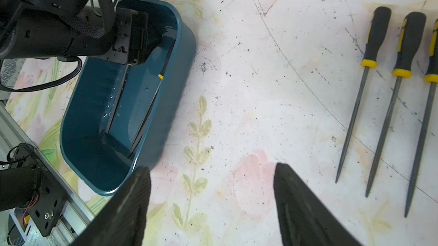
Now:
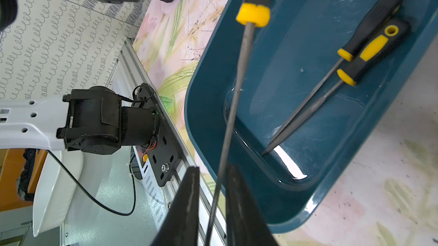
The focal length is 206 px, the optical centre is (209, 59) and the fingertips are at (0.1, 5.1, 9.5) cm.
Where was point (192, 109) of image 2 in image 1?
[66, 139]
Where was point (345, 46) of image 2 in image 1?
[160, 72]
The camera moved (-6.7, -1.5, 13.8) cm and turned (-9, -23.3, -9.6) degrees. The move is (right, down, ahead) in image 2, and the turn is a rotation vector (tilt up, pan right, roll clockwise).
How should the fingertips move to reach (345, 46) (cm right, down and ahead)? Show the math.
Match in image 1: (160, 72)
Lens distortion: small
Without the rotation = (160, 72) rotated by (9, 23.3, 9.6) degrees = (246, 38)
Shift in x = 246 − 345 = -99 px
Pixels from centre = 246 − 209 = 37 px
Depth = (focal length × move right − pixels from centre × move ahead) / shift = (206 × (-6.7) − 37 × 13.8) / (-99) = (-1380.2 − 510.6) / (-99) = -1890.8 / (-99) = 19.1 cm
Right of the camera = (x − centre x) × depth / focal length = (345 − 209) × 19.1 / 206 = 12.6 cm
Down from the camera = (y − centre y) × depth / focal length = (46 − 59) × 19.1 / 206 = -1.2 cm
From the fingertips = (right, down, depth) − fingertips = (12.6, -1.2, 19.1) − (0.1, 5.1, 9.5) = (12.5, -6.3, 9.6) cm
If I closed now, would that point be between the fingertips? no
